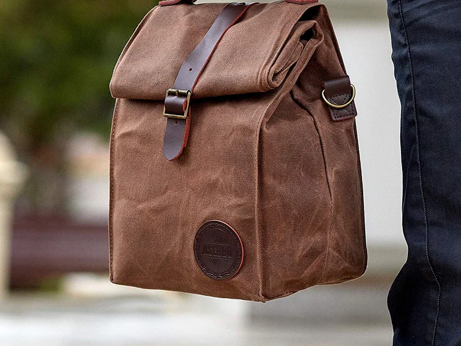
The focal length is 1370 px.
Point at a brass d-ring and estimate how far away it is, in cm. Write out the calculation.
Position in the image: (339, 105)
Opposite edges: (326, 102), (355, 96)
Apparent size = √((355 - 326)² + (102 - 96)²) = 30 px
Physical size ≈ 2.7 cm
Depth = focal length · physical size / apparent size = 1370 · 2.7 / 30 = 123.3 cm
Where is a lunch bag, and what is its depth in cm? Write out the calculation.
Position in the image: (234, 151)
Opposite edges: (232, 3), (237, 297)
Apparent size = √((237 - 232)² + (297 - 3)²) = 294 px
Physical size ≈ 26.7 cm
Depth = focal length · physical size / apparent size = 1370 · 26.7 / 294 = 124.4 cm
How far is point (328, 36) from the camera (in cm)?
127.5
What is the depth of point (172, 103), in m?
1.248
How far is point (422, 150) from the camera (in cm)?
114.5
